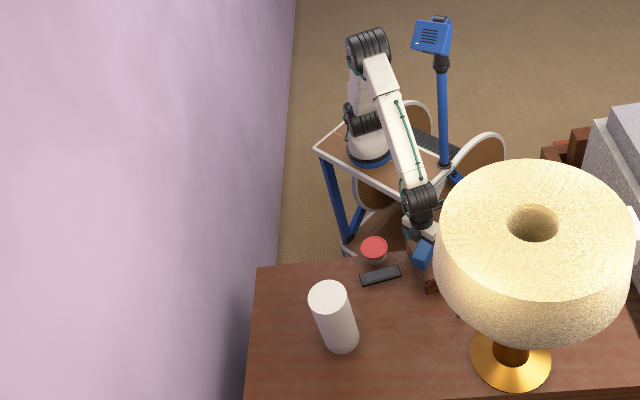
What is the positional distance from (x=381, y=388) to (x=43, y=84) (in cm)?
116.9

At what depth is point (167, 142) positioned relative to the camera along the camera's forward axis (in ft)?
5.298

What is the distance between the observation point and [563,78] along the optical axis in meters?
3.277

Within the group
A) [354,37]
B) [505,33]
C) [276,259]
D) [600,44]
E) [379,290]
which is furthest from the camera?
[505,33]

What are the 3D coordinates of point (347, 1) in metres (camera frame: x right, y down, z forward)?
(0.243, -1.757, 4.509)

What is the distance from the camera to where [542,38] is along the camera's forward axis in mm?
3596

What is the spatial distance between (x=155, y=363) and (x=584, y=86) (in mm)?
3007

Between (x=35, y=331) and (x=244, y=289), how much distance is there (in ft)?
4.107

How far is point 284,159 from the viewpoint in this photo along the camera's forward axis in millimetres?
3301

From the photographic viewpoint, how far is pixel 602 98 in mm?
3088

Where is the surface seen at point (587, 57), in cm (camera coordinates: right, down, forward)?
(176.7, -94.1, 336.5)

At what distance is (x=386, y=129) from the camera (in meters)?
1.355

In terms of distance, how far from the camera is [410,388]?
1.463m

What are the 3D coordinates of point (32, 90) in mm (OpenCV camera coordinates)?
(-579, -221, 1027)

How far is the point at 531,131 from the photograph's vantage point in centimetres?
302.6

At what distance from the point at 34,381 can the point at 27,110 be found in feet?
1.694

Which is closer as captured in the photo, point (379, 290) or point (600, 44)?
point (379, 290)

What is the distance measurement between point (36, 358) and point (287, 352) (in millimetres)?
815

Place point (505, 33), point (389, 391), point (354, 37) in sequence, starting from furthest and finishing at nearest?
point (505, 33) > point (389, 391) > point (354, 37)

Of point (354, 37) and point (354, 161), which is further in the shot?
point (354, 161)

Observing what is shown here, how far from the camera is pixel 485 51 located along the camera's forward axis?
142.88 inches

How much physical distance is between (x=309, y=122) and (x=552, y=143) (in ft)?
5.033

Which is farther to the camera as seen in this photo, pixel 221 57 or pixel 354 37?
pixel 221 57
